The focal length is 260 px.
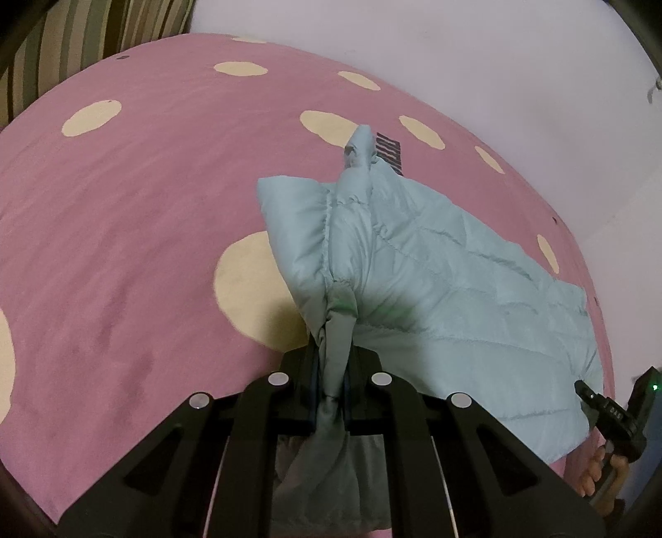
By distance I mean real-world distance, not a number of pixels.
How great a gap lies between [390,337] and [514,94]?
84.3 cm

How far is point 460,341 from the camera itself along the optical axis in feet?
0.53

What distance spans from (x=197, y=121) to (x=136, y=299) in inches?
8.74

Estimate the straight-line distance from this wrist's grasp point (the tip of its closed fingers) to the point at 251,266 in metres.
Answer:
0.07

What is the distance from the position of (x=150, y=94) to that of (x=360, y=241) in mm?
378

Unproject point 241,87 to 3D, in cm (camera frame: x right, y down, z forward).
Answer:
(-13.9, -28.1, 30.7)

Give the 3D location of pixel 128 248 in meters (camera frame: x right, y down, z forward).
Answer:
(-0.141, -0.014, 0.137)

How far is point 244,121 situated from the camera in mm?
258

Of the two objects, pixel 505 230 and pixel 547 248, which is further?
pixel 547 248

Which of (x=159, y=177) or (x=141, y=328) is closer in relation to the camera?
(x=141, y=328)

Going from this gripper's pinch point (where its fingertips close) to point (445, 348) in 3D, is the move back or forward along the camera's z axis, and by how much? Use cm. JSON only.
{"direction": "forward", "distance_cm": 2.7}

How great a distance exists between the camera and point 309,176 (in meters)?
0.24

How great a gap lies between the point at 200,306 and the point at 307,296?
0.234 ft

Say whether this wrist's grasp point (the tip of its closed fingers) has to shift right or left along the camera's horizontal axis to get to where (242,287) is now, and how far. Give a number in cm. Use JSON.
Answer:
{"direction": "left", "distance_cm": 5.7}

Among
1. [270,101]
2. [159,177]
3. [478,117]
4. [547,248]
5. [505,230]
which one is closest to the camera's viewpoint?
[159,177]

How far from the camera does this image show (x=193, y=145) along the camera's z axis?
21.0cm

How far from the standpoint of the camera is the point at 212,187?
192 mm

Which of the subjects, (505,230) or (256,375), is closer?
(256,375)

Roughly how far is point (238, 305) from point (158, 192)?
12.2 cm

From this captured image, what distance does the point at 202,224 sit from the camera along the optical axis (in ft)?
0.56

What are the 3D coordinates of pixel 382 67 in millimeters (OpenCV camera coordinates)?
(148, -583, 562)

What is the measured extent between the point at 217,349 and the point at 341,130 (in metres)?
0.31

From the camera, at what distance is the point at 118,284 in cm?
12.2

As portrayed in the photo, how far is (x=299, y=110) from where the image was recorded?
1.031ft

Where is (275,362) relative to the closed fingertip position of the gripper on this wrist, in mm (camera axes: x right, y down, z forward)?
(-32, 20, 10)

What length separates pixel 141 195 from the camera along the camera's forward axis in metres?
0.16

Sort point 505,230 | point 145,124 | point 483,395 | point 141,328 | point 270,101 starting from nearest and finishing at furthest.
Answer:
point 141,328 < point 483,395 < point 145,124 < point 270,101 < point 505,230
